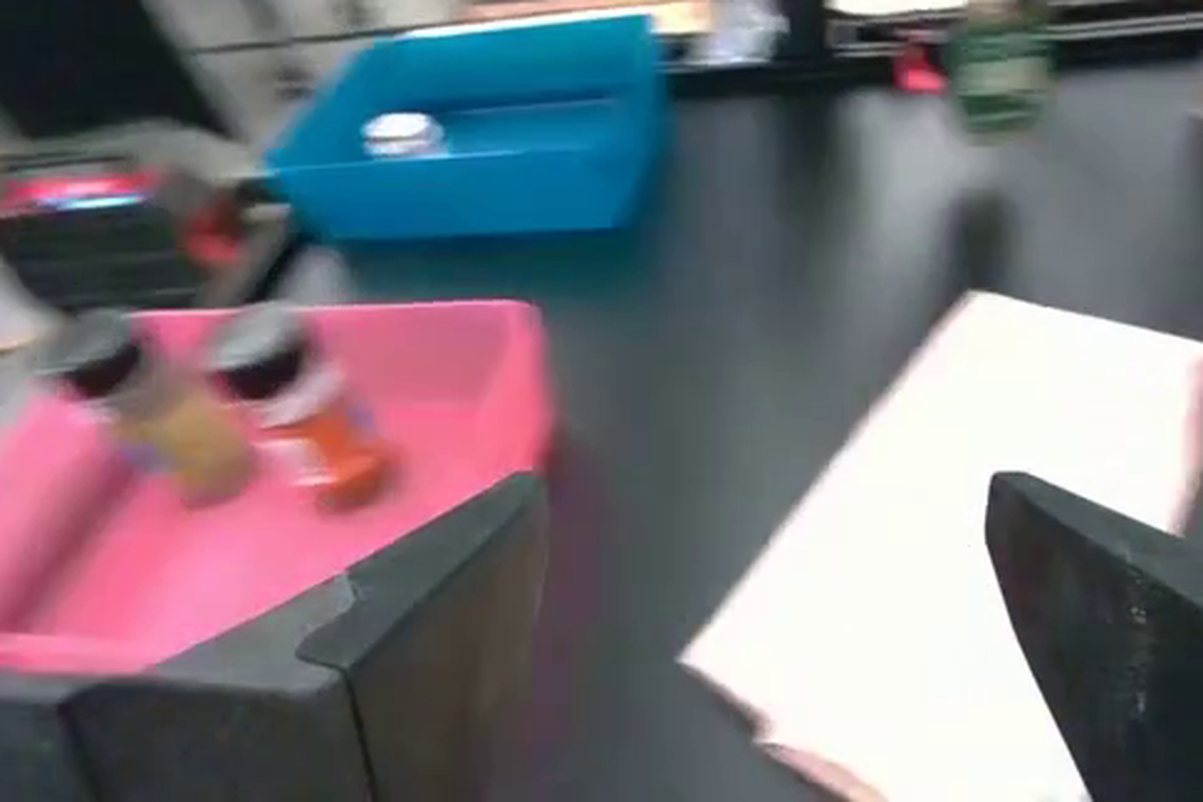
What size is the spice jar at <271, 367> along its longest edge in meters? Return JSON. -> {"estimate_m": 0.107}
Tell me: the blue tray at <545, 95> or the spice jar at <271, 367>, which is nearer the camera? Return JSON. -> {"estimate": "spice jar"}
